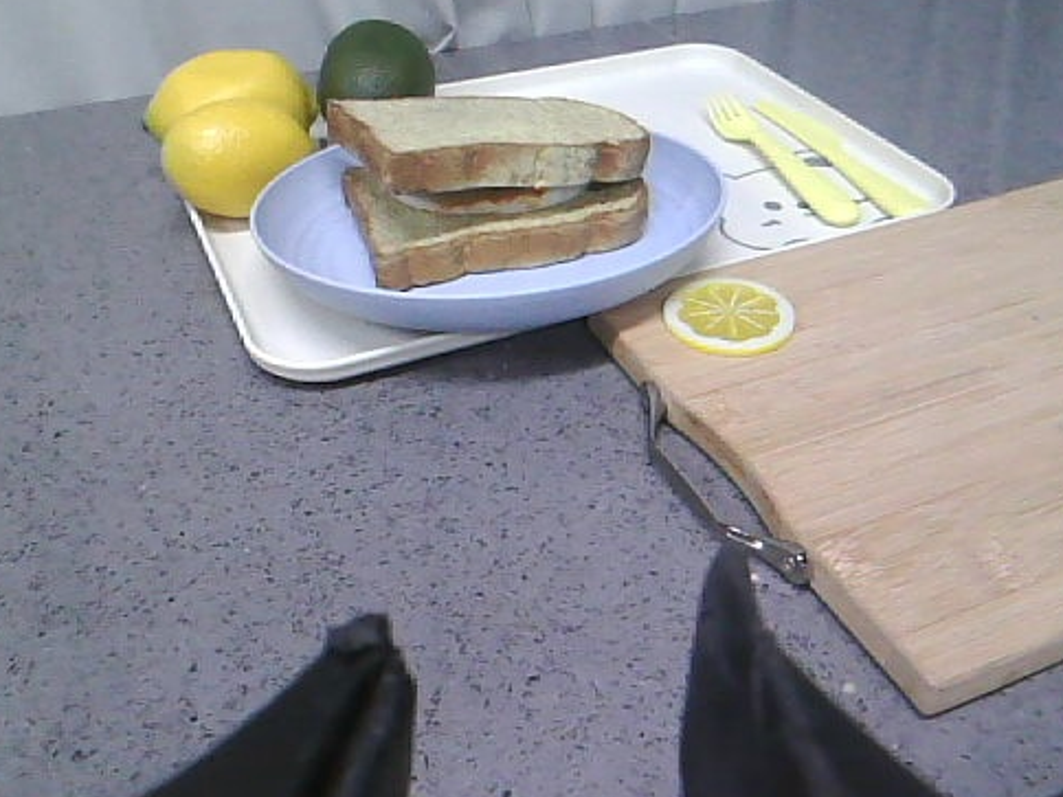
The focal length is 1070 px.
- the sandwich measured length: 148 mm
